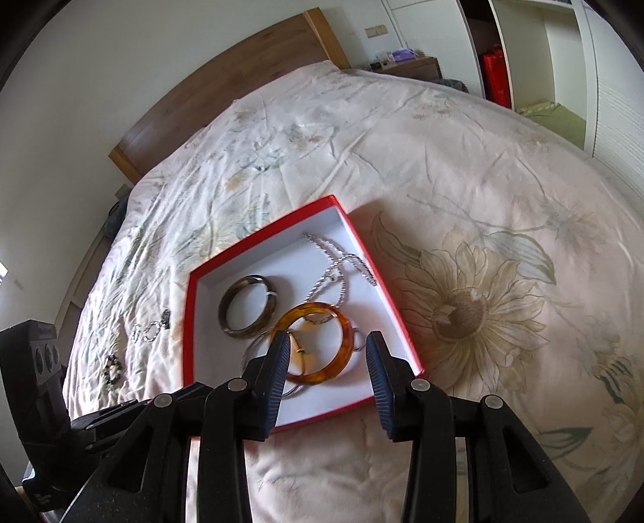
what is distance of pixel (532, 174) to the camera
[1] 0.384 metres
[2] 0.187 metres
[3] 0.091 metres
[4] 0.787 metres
[2]
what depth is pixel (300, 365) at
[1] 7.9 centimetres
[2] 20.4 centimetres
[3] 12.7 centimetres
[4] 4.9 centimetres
[2]
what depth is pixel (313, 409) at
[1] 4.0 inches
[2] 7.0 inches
[2]
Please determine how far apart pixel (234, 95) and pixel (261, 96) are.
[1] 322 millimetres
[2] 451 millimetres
[2]
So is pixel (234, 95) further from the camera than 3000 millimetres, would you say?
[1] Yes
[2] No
[2]
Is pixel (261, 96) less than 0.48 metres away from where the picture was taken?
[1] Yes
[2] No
[2]
